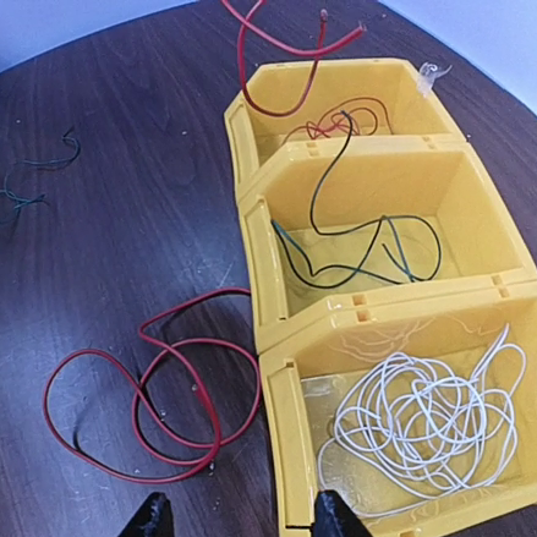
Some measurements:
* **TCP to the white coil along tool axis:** 0.121m.
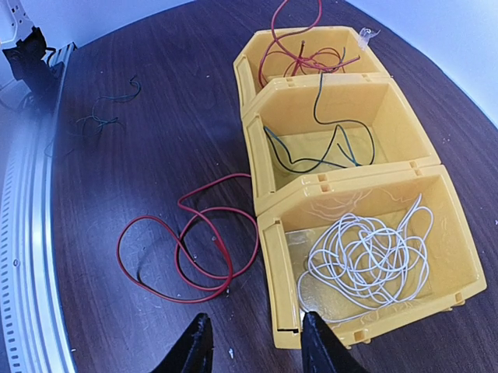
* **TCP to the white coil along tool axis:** 0.121m.
